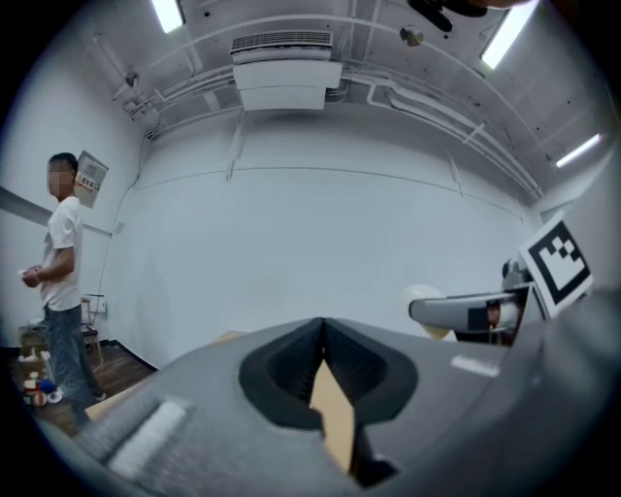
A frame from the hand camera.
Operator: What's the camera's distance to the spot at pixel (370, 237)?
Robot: 112.5 centimetres or so.
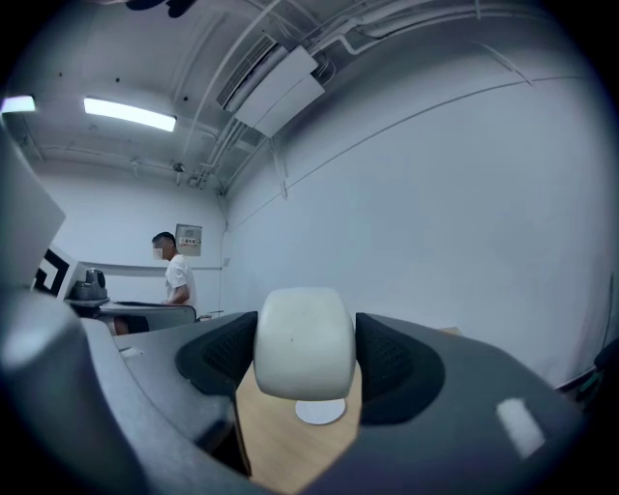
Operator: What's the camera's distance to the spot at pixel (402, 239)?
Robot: 80.2 centimetres or so.
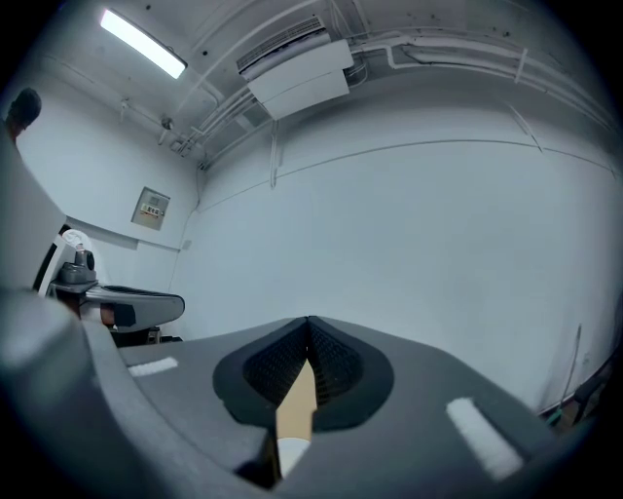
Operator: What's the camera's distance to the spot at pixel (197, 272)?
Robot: 155.8 centimetres or so.
